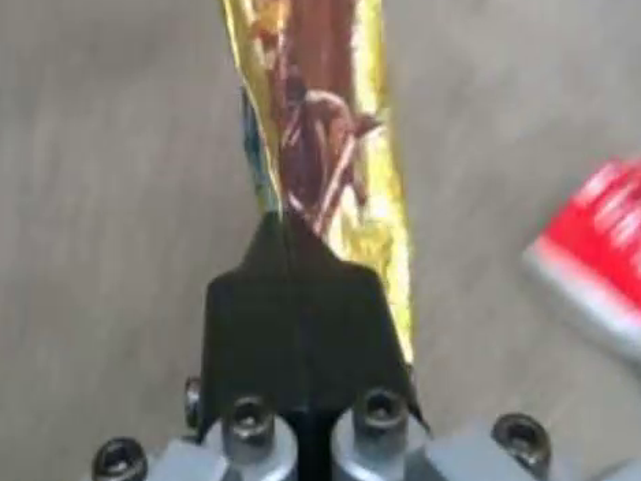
camera depth of point 368,62 ... 147 millimetres
point 36,271 depth (from camera) ... 299 millimetres
estimated depth of the wrapper at 304,7 ... 142 millimetres
point 96,260 / the wrapper at 304,7 distance ... 203 millimetres
range point 77,142 to point 435,84 ... 224 millimetres
point 77,142 camera range ... 340 millimetres
